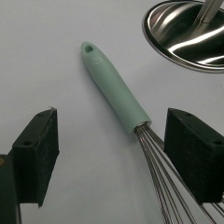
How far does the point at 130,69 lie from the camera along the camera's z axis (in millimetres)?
239

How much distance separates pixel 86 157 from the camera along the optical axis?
178 millimetres

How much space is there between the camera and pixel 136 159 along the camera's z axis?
183 millimetres

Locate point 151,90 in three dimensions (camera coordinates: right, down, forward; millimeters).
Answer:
(42, -24, 227)

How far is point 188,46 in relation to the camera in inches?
10.29

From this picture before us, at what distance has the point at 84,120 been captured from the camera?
0.643 feet

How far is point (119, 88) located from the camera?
191 millimetres

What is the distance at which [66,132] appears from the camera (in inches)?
7.39

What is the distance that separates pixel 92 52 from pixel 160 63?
8.6 cm

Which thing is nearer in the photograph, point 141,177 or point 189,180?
point 189,180

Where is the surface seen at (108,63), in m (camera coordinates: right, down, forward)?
(-0.004, -0.049, 0.208)

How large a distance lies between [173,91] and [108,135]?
0.09m

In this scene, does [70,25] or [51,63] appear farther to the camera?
[70,25]

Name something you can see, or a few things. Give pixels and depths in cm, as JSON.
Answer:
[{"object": "whisk", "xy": [116, 88], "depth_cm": 19.2}]

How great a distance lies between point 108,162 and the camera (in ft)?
0.58

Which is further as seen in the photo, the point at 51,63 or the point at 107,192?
the point at 51,63

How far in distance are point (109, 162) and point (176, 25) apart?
208 millimetres

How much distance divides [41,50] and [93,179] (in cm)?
16.4
